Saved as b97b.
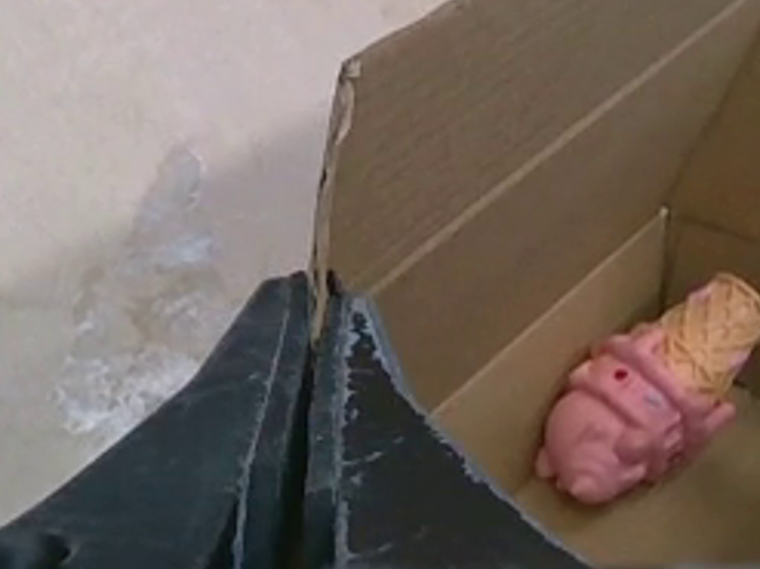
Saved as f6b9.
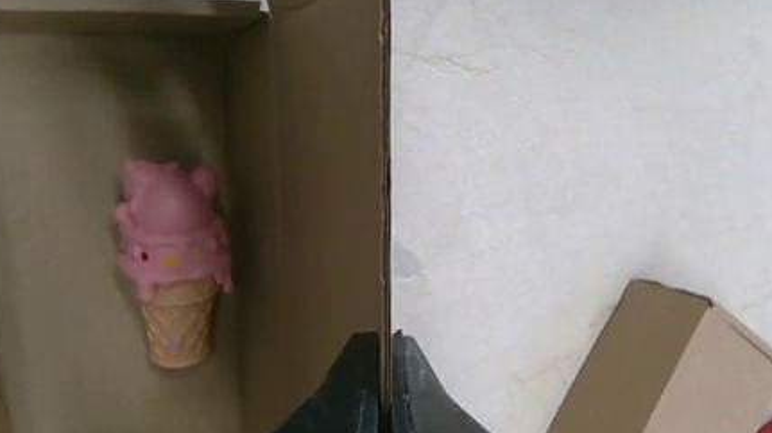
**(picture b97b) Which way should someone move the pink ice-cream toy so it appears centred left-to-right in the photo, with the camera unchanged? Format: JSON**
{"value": "left"}

